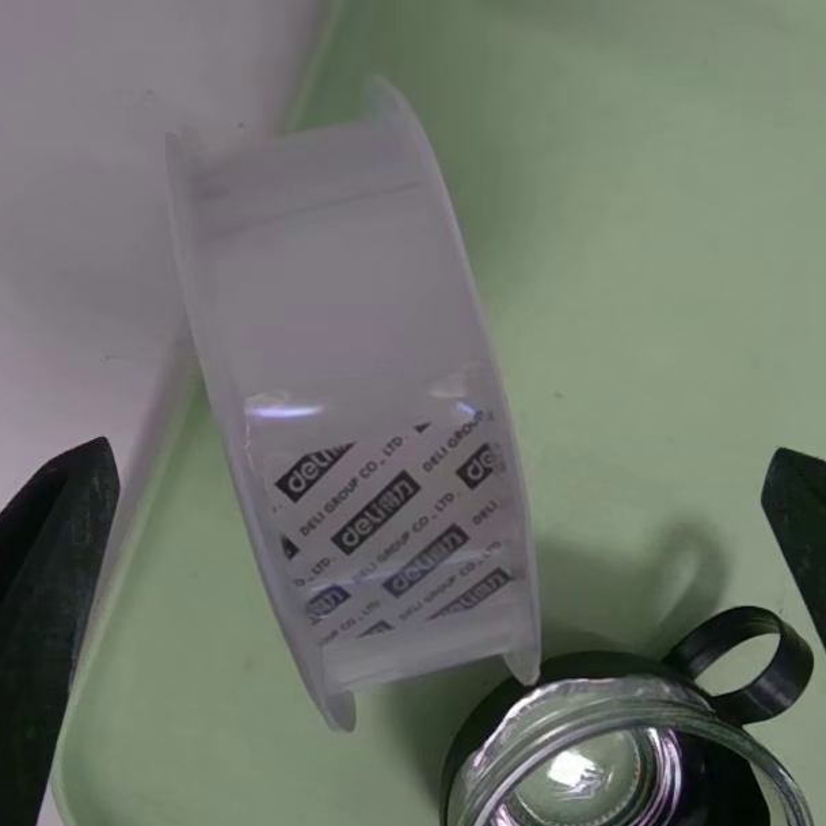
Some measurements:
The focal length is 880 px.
[request] If the camera faces along -z, as in OpenGL, which would have the smaller z coordinate, the white spool or the black handle?
[reply] the black handle
[request] If the black handle were pushed to the left in the image, would it end up nearer the photo's centre?
[reply] yes
[request] To stretch a string straight from the camera to one object, which needs the longer string, the white spool or the black handle?
[reply] the black handle
[request] Would shoving the black handle rightward bring it closer to the middle of the picture?
[reply] no
